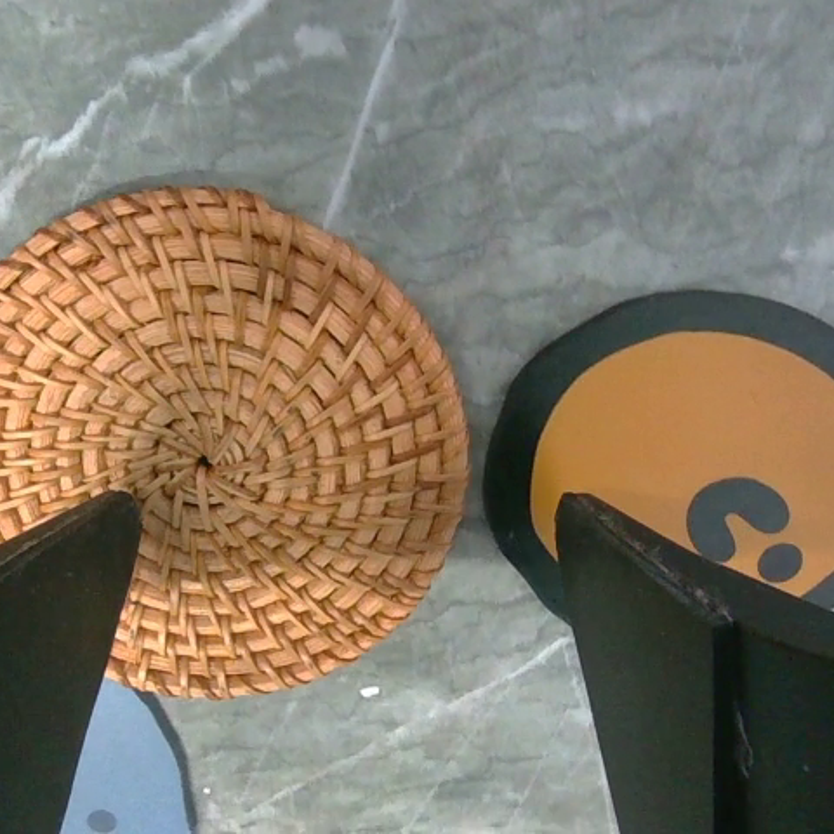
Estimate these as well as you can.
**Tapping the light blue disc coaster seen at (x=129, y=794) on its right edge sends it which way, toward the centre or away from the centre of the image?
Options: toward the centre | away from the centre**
away from the centre

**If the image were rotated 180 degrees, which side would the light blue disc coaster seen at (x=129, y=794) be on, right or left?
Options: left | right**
right

